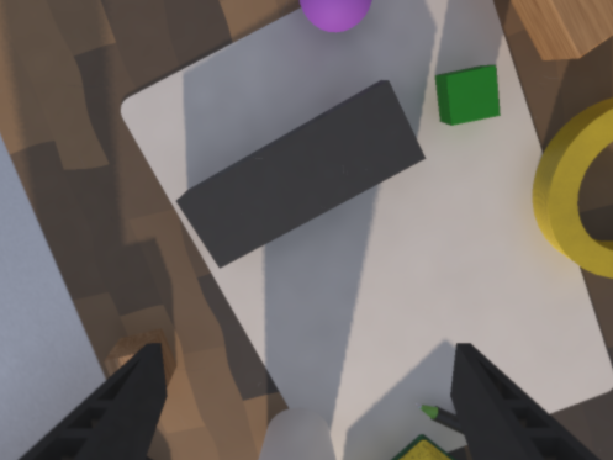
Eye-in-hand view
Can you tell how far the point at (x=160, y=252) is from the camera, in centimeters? It's about 34.6 centimeters away.
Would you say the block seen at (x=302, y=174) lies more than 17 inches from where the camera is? no
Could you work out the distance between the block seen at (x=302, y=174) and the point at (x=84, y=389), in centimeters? Roughly 129.8 centimeters.
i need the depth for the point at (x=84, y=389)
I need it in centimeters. Around 136.2 centimeters.
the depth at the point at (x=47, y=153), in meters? I'd estimate 0.327 meters.
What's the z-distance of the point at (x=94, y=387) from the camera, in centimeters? The point at (x=94, y=387) sits about 136.1 centimeters away.
